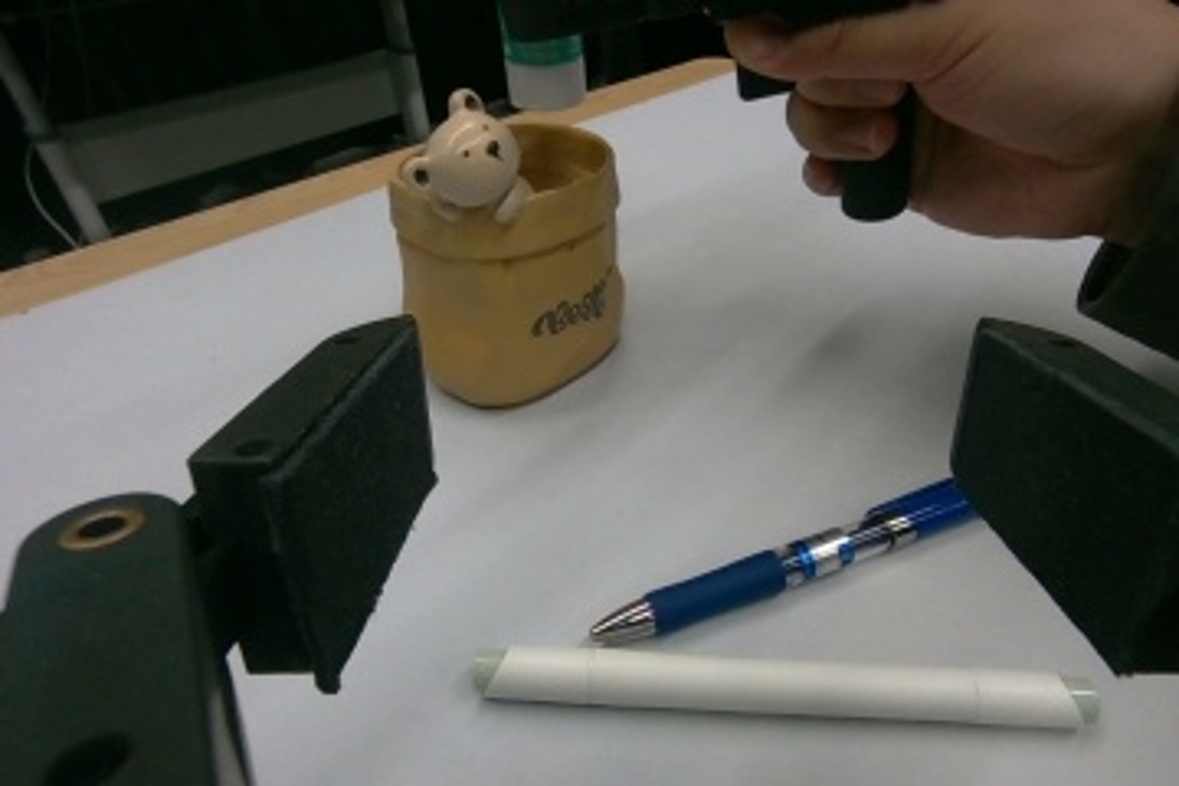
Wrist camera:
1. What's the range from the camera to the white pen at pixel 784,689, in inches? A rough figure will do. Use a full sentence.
The range from the camera to the white pen at pixel 784,689 is 7 inches.
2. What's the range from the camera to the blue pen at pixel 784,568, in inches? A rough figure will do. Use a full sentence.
The range from the camera to the blue pen at pixel 784,568 is 8 inches.
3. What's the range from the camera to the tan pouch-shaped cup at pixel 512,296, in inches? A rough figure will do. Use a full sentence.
The range from the camera to the tan pouch-shaped cup at pixel 512,296 is 9 inches.
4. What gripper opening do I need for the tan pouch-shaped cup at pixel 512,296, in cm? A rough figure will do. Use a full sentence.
The width across the tan pouch-shaped cup at pixel 512,296 works out to 7 centimeters.
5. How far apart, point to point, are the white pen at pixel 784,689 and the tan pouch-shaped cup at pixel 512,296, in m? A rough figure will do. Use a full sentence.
A straight line from the white pen at pixel 784,689 to the tan pouch-shaped cup at pixel 512,296 would be 0.14 meters long.
